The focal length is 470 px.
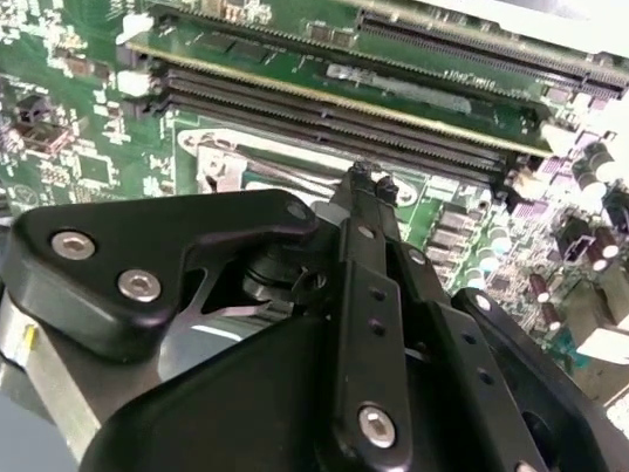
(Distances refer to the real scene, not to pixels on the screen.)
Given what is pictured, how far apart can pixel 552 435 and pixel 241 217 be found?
3.01 inches

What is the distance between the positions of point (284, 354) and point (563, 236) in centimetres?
16.2

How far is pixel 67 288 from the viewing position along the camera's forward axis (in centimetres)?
6.7

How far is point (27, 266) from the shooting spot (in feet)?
0.222

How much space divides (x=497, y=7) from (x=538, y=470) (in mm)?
77

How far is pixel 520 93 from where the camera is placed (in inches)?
6.27

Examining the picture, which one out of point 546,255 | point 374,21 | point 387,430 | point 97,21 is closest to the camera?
point 387,430

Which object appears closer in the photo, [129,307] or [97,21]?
[129,307]

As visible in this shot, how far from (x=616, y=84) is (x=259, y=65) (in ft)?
0.368

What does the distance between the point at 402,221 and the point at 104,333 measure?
0.154m

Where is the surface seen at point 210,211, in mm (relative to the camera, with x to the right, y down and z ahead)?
(-21, -5, 96)

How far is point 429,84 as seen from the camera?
0.155 m

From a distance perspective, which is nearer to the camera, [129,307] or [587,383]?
[129,307]

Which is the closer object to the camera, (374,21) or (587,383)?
(374,21)

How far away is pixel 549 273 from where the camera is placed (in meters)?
0.210

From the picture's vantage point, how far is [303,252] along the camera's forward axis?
0.108 metres

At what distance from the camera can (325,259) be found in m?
0.111

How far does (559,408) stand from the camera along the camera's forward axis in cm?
9.1

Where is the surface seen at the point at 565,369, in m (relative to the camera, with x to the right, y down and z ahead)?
(0.132, 0.071, 0.241)

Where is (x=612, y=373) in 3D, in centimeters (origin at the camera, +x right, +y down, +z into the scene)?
(13.7, 6.3, 20.9)

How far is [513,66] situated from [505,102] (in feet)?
0.051

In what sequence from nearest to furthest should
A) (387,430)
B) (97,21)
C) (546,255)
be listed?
(387,430), (97,21), (546,255)

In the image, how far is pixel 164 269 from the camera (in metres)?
0.077
